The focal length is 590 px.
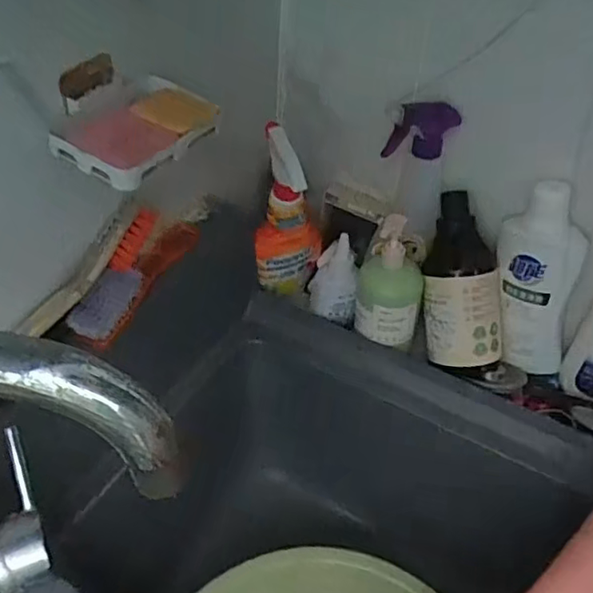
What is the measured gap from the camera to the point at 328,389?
2.288 ft

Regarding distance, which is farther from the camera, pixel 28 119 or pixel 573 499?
pixel 573 499

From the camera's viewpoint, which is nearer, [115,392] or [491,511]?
[115,392]

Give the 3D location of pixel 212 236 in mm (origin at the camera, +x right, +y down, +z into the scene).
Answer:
(-99, -71, 696)

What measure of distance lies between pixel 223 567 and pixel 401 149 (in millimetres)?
485

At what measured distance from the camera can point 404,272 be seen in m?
0.669

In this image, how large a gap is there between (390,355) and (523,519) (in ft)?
0.732

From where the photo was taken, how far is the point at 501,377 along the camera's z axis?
691 millimetres

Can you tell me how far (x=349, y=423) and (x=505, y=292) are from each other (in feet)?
0.778

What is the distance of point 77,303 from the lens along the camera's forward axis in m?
0.525

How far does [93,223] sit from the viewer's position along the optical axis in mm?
487

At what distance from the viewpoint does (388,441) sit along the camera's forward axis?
2.222 ft

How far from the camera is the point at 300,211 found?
67.8cm

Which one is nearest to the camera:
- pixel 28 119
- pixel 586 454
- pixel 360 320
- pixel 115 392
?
pixel 115 392

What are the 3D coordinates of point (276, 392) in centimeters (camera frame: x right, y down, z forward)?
(-2.4, 11.4, 70.6)

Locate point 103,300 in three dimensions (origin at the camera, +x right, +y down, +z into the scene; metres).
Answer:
(-0.174, 0.004, 0.534)

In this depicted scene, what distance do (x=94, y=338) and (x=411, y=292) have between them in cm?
34.6

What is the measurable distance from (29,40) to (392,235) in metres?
0.402

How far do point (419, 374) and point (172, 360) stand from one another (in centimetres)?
28.4

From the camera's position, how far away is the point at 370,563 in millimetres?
627

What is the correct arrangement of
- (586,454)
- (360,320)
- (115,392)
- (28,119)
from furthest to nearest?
(360,320) → (586,454) → (28,119) → (115,392)

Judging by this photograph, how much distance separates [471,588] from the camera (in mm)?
634
